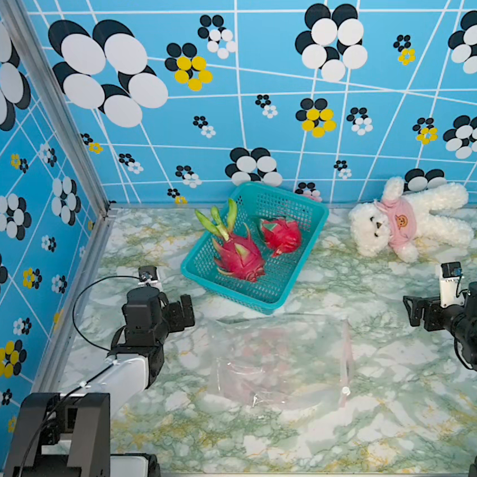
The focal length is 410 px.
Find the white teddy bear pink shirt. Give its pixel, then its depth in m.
(402, 217), 1.078 m
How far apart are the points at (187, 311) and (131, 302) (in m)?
0.18
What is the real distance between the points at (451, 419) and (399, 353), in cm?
16.4
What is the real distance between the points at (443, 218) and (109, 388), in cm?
90.6
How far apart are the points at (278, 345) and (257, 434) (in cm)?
19.4
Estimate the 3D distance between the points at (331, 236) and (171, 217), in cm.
46.7
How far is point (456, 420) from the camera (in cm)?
84.6
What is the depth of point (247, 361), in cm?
92.9
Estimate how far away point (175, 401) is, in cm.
87.7
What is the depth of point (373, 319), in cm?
99.4
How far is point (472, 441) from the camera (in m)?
0.81
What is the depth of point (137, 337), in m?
0.71
